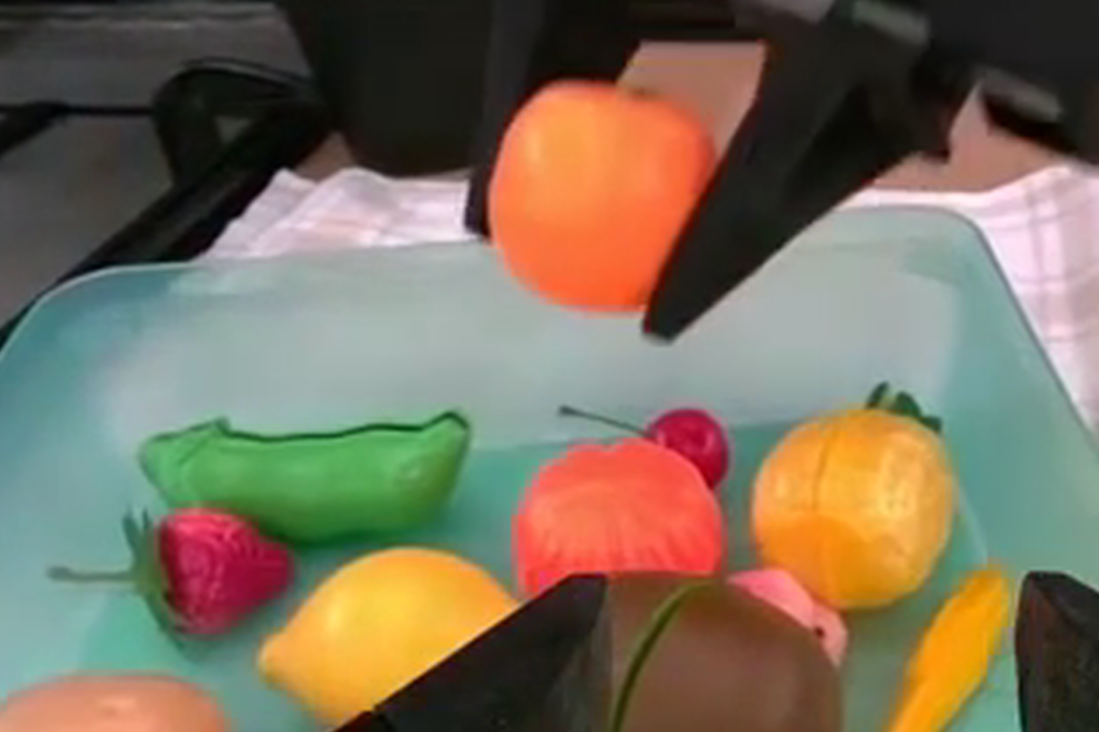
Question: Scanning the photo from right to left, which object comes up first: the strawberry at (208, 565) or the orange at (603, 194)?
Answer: The orange.

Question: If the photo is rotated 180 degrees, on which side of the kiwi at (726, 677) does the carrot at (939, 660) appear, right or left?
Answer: Left.

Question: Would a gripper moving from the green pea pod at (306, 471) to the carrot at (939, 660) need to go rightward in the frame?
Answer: Yes.

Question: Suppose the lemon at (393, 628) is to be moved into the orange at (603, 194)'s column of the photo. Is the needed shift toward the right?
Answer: Yes.

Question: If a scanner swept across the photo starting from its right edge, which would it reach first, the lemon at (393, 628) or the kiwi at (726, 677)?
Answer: The kiwi.

